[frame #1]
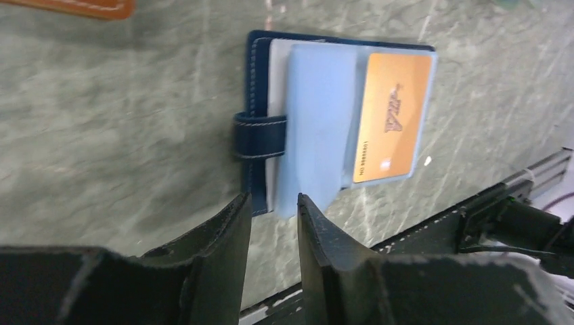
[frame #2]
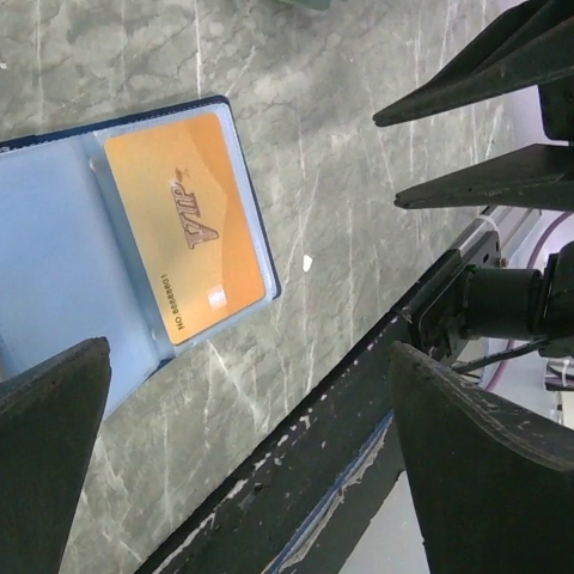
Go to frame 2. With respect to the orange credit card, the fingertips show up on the right side of the frame.
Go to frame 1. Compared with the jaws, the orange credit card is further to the right in the image.
